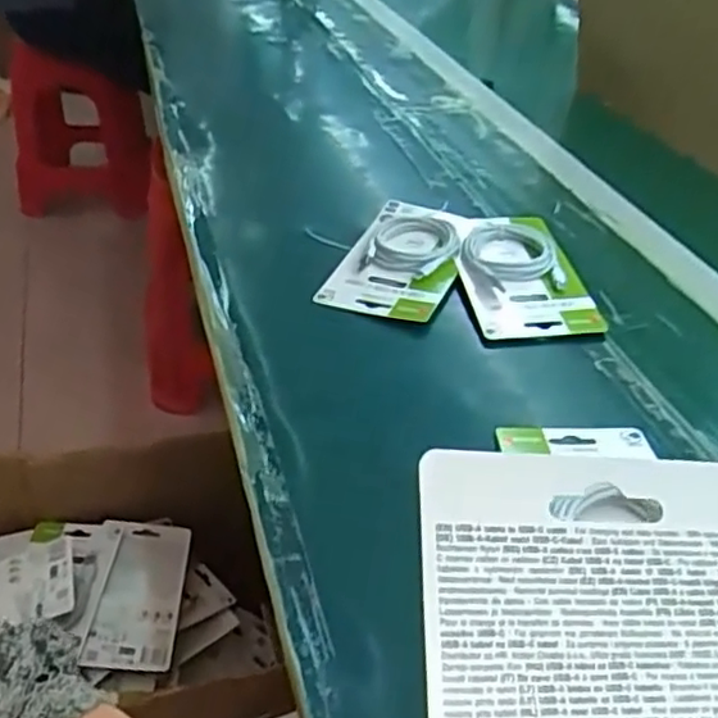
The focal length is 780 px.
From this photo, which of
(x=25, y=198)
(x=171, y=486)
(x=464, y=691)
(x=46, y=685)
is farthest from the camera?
(x=25, y=198)

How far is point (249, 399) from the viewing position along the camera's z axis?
54.7 centimetres

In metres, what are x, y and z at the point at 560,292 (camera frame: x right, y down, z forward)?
(0.168, -0.055, 0.648)

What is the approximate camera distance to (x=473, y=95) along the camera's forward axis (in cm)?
112.4

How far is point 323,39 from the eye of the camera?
126.5cm

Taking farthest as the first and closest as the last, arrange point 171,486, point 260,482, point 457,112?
point 457,112 → point 171,486 → point 260,482

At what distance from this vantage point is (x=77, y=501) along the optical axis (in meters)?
0.911

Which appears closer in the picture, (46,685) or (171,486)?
(46,685)

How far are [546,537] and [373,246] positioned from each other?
20.09 inches

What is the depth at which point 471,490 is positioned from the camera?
196 millimetres

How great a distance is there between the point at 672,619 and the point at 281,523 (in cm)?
28.4

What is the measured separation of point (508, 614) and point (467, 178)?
68.3cm

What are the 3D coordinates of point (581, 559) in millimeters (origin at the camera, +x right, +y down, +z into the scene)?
(56, 51, 197)

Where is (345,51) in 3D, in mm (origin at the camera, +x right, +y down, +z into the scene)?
(-21, -476, 1211)

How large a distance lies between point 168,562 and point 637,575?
770mm

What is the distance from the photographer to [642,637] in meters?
0.193

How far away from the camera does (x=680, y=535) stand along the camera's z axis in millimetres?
204

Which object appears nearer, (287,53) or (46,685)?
(46,685)

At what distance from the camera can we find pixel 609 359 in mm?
609

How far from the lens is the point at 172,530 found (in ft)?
2.992

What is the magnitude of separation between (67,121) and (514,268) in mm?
2103

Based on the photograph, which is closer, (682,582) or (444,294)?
(682,582)

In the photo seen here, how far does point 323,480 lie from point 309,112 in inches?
25.09
